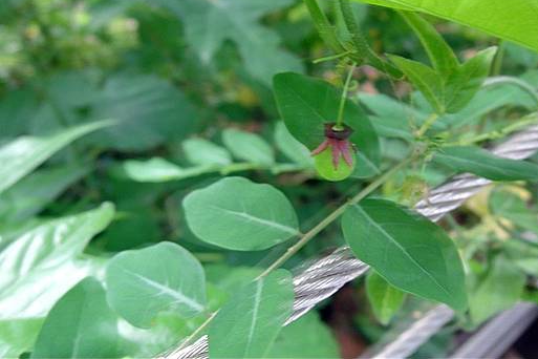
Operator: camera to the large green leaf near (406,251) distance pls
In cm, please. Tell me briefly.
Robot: The z-distance from the camera to the large green leaf near (406,251) is 20.2 cm.
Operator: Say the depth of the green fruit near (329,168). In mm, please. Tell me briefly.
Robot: In this image, the depth of the green fruit near (329,168) is roughly 203 mm.
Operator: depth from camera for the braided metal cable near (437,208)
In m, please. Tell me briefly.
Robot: The braided metal cable near (437,208) appears at a camera distance of 0.223 m.
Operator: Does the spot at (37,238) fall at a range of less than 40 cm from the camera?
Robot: Yes.
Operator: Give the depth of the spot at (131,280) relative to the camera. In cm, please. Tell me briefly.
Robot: The z-distance from the camera to the spot at (131,280) is 21.0 cm.
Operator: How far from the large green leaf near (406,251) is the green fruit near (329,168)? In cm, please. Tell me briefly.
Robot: Straight-line distance, the green fruit near (329,168) to the large green leaf near (406,251): 2.7 cm.
